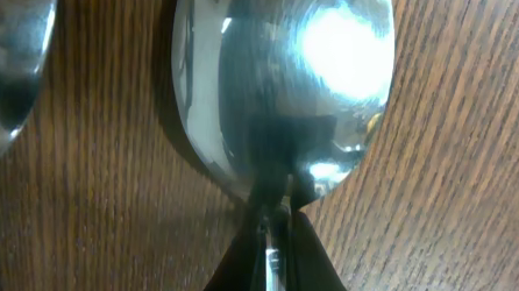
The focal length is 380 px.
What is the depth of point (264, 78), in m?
0.075
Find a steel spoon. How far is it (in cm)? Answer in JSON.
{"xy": [284, 47], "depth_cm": 7.3}
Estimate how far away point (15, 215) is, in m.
0.097
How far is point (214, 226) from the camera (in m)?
0.097
